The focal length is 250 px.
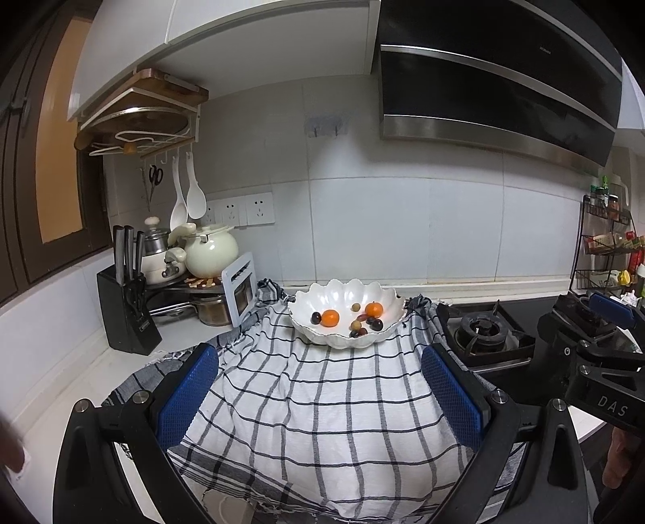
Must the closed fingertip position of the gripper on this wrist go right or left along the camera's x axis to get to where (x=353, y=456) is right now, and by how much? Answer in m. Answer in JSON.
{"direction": "right", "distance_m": 0.049}

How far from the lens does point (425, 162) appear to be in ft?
1.906

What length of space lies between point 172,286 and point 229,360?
0.915 feet

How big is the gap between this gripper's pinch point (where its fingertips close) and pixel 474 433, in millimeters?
91

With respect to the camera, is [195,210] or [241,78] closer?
[241,78]

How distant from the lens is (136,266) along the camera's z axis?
476 millimetres

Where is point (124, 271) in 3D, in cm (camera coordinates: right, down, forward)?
(-44.2, -0.6, 43.4)

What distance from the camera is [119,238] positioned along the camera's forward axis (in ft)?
1.283

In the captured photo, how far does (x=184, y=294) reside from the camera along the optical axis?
70.7 cm

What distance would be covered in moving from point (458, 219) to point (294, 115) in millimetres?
544

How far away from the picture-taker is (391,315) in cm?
59.5

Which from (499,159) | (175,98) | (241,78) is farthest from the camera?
(499,159)

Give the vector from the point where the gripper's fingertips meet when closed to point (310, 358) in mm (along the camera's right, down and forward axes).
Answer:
(-19, 143, 371)

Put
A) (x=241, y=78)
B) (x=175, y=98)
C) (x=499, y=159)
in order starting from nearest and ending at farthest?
(x=175, y=98)
(x=241, y=78)
(x=499, y=159)

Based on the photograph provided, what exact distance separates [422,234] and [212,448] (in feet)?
2.298

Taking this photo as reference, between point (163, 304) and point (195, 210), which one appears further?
point (163, 304)

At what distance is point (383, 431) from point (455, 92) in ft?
2.252

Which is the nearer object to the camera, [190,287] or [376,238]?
[190,287]

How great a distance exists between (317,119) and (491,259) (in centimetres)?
66.7

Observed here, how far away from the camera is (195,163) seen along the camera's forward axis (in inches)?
25.71

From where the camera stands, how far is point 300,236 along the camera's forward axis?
0.704m

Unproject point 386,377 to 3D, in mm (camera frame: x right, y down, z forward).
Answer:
(127, 196, 428)

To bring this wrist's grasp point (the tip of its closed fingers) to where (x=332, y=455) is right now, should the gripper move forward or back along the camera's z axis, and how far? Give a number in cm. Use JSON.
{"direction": "forward", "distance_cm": 15.2}

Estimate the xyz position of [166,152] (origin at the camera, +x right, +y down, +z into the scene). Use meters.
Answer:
(-0.443, -0.353, 0.554)

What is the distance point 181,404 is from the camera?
7.5cm

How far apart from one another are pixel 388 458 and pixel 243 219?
2.247 feet

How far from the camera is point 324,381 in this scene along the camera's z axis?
43.4 centimetres
